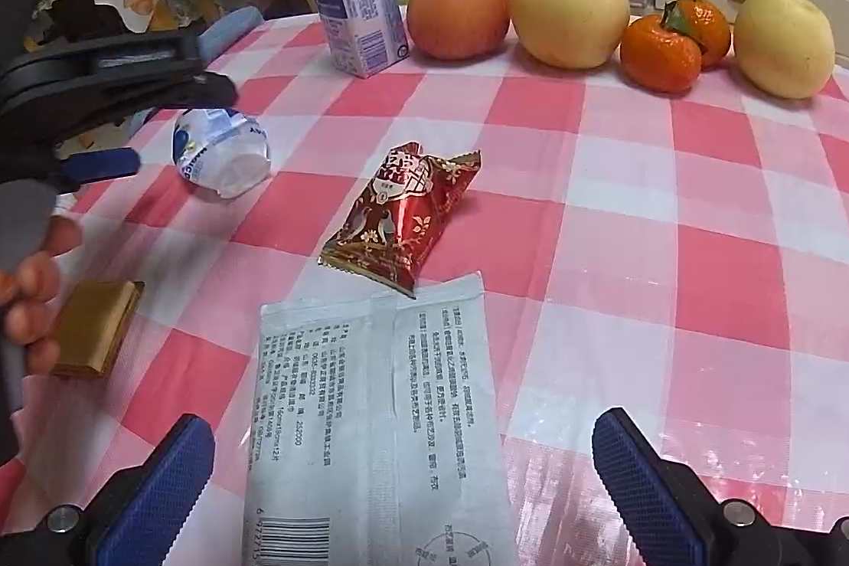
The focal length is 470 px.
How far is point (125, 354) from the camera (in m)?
0.213
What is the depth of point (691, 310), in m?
0.167
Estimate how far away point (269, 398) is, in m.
0.168
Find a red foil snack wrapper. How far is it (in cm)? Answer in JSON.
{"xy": [396, 219], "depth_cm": 19.5}
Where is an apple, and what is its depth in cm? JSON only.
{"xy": [461, 1], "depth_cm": 26.9}
